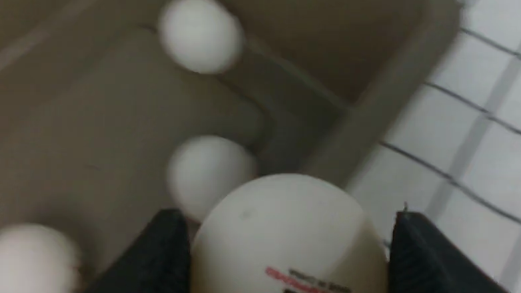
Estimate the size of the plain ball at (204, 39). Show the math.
True span ≈ 4.7 cm
Endpoints: (168, 3), (231, 66)
Span in the image = √((231 - 168)² + (66 - 3)²) = 89 px
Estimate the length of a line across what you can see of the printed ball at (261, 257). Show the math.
True span ≈ 3.7 cm
Endpoints: (192, 257), (385, 257)
Span in the image = 385 - 192 = 193 px
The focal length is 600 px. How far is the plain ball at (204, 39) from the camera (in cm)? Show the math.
Distance = focal length × true span / span in the image = 600 × 4.7 / 89 = 31.7 cm
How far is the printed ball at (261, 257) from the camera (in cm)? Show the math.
Distance = focal length × true span / span in the image = 600 × 3.7 / 193 = 11.5 cm
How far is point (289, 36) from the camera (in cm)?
32.7
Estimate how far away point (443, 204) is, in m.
0.308
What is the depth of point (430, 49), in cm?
24.0
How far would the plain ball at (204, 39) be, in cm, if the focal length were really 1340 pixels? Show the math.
Distance = focal length × true span / span in the image = 1340 × 4.7 / 89 = 70.8 cm
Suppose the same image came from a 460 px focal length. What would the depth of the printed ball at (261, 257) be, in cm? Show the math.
Distance = focal length × true span / span in the image = 460 × 3.7 / 193 = 8.8 cm
